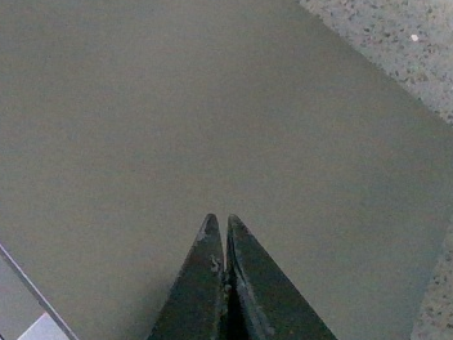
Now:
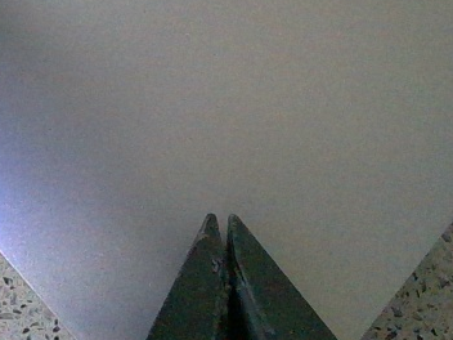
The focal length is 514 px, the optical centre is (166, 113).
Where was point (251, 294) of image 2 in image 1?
on the gripper
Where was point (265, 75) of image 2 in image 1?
hidden
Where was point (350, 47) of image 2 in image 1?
hidden
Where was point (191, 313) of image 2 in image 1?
on the gripper
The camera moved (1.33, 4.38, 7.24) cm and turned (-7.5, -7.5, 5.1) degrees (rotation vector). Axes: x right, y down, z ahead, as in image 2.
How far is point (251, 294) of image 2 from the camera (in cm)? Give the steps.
In image 1: it moves with the camera, so can't triangulate
Estimated depth ≈ 7.6 cm
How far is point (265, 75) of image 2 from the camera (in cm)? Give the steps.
In image 1: hidden, so can't triangulate
Estimated depth ≈ 11.5 cm
